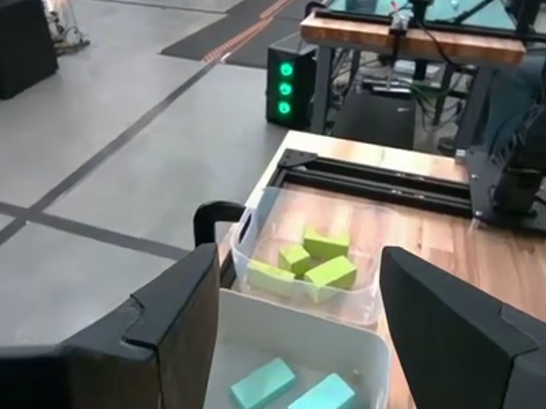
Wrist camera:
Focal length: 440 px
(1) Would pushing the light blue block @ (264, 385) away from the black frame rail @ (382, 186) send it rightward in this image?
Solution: no
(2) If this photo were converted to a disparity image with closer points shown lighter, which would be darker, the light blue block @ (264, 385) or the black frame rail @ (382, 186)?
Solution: the black frame rail
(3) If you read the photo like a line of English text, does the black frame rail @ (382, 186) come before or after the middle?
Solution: after
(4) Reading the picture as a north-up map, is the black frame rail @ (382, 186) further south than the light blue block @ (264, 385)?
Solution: no
